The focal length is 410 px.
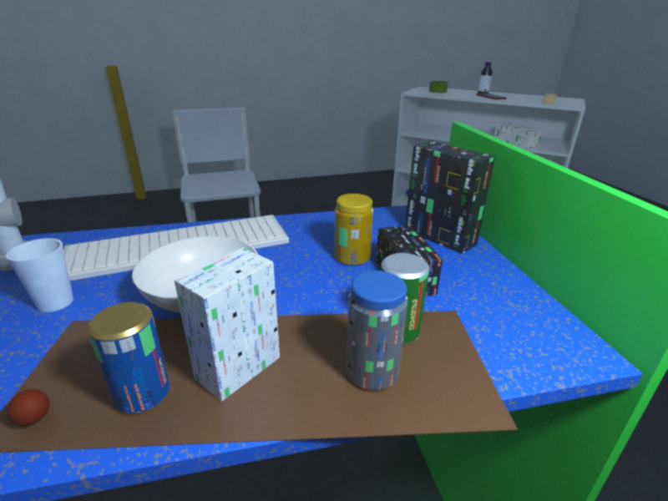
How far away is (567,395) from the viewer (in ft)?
1.795

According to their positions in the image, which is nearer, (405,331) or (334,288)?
(405,331)

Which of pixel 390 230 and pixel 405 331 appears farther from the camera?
pixel 390 230

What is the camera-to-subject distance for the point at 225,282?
0.459m

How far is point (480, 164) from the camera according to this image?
2.490ft

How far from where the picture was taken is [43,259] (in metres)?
0.617

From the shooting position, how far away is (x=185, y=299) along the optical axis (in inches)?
18.23

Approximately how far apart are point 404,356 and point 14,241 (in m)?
0.736

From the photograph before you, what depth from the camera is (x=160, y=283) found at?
27.69 inches

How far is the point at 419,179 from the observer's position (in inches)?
33.97

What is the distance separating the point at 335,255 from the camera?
0.812 metres

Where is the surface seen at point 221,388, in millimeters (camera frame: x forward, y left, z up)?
(501, 137, -169)

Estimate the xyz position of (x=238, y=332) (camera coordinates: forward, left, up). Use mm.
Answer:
(493, 115, -99)

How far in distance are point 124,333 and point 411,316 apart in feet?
1.180

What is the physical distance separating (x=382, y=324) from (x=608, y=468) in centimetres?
50.0

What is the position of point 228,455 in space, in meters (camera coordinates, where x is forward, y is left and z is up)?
(0.456, 0.118, -0.228)

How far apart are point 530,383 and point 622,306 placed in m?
0.186

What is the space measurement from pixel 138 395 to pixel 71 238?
0.570 m

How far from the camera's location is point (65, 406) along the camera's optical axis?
50.1 centimetres

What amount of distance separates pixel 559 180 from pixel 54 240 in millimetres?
833

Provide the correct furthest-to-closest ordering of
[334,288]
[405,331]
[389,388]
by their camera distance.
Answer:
[334,288], [405,331], [389,388]

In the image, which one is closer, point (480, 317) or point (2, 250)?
point (480, 317)

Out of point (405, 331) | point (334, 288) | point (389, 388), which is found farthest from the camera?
point (334, 288)
